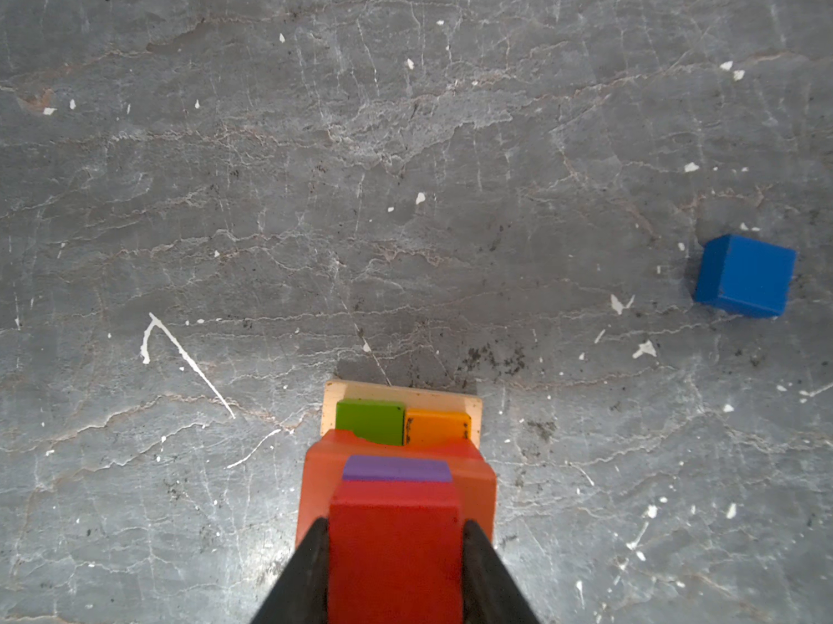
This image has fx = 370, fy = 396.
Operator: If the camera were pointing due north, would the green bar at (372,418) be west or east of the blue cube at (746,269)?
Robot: west
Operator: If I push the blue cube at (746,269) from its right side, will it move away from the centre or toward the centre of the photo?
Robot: toward the centre
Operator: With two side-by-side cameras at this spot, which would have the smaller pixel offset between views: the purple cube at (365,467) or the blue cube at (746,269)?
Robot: the blue cube
